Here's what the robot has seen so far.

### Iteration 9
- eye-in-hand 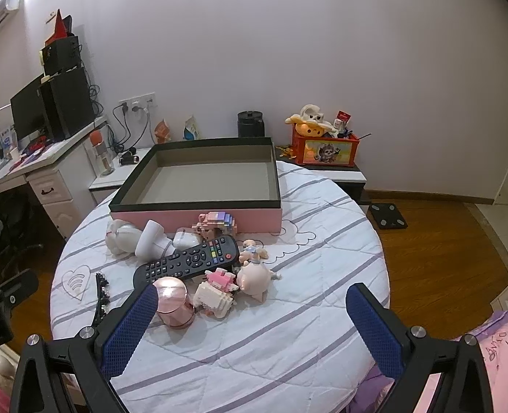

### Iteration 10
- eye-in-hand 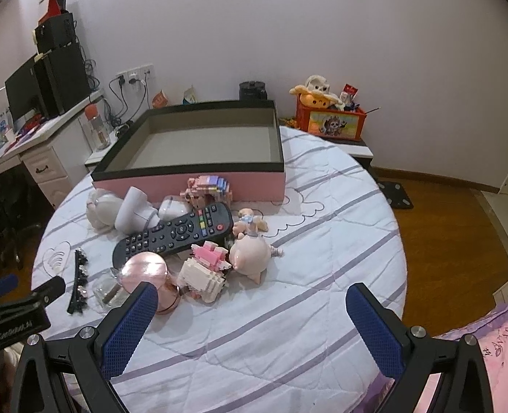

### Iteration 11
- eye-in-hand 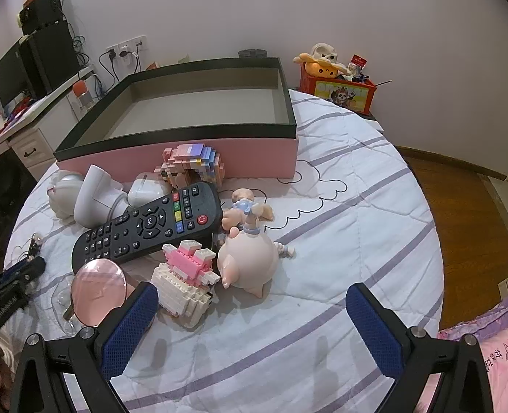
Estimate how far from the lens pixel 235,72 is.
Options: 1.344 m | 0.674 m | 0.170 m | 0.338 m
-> 0.338 m
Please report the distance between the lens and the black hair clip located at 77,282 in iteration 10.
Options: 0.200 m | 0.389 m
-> 0.200 m
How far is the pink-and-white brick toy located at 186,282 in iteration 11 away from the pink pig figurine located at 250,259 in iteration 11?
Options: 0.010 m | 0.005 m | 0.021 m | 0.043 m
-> 0.043 m
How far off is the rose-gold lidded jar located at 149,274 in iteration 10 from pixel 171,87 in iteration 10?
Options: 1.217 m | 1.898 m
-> 1.217 m
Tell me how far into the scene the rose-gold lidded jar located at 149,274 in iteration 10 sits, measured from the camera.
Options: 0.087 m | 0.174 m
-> 0.174 m
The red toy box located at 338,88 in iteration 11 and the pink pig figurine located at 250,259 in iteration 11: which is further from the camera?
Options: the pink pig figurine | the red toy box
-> the red toy box
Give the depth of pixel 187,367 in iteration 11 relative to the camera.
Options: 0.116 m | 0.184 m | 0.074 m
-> 0.116 m
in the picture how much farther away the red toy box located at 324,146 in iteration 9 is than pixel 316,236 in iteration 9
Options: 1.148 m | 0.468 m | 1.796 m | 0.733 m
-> 0.733 m
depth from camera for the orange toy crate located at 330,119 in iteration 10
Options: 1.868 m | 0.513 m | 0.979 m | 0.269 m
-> 0.979 m
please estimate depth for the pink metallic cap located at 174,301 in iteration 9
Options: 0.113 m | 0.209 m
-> 0.209 m
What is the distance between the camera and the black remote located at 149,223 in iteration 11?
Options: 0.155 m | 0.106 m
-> 0.155 m
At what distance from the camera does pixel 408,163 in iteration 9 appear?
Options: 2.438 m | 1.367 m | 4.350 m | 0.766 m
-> 1.367 m
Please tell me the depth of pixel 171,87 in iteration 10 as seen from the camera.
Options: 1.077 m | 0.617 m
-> 1.077 m
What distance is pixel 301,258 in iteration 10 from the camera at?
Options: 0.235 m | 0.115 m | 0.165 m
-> 0.235 m
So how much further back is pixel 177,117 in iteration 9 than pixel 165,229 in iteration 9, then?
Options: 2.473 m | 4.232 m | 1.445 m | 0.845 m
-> 0.845 m
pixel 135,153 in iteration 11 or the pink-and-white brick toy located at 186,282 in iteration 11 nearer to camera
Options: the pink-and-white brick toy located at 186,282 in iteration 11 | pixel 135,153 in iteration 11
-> the pink-and-white brick toy located at 186,282 in iteration 11
